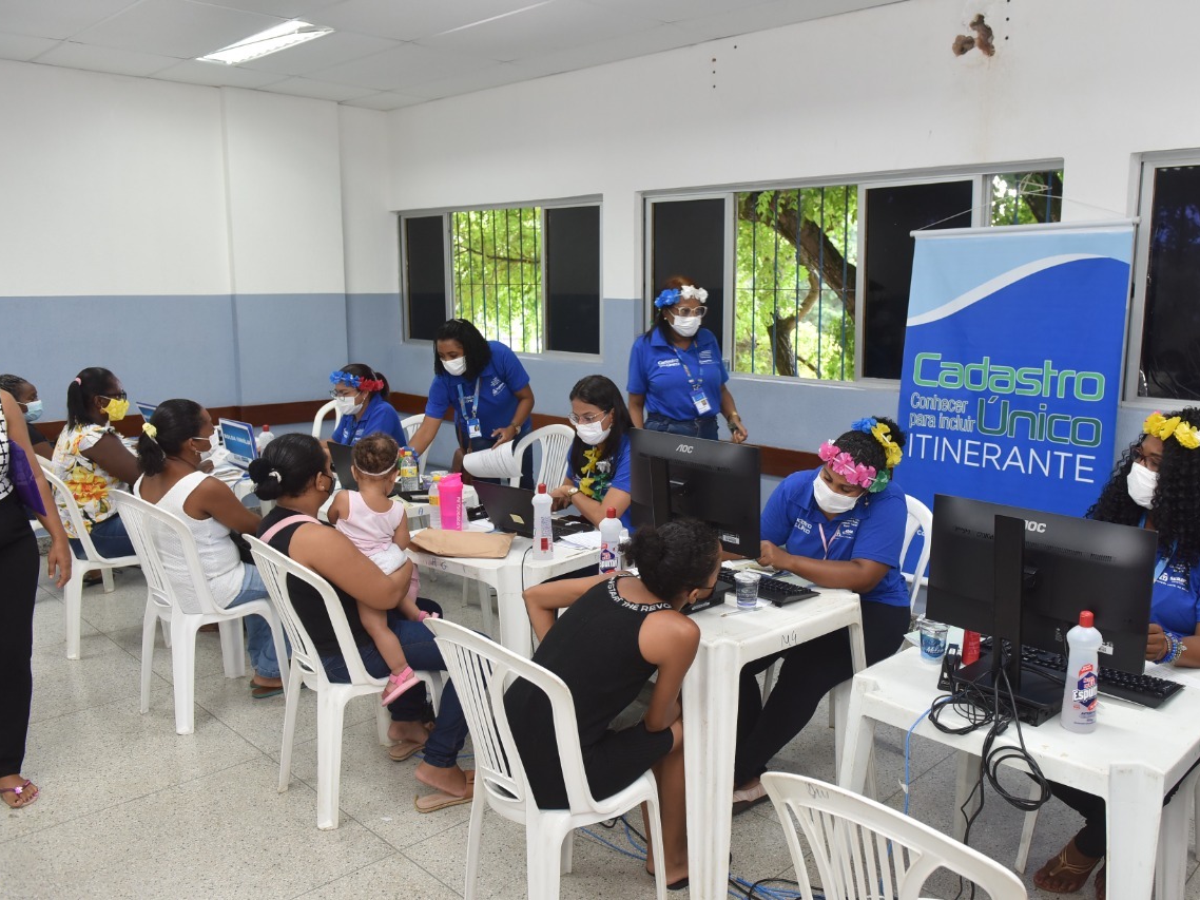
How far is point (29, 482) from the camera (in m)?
2.840
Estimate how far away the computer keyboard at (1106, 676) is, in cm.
221.5
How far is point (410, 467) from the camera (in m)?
4.234
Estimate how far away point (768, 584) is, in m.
2.832
